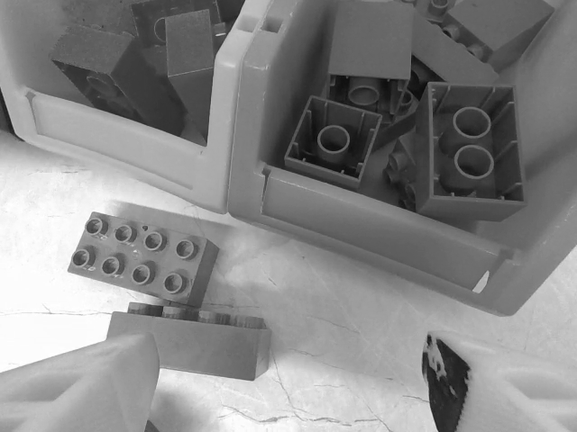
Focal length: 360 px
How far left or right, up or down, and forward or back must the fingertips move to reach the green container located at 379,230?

Right 0.034 m; up 0.008 m; forward 0.052 m

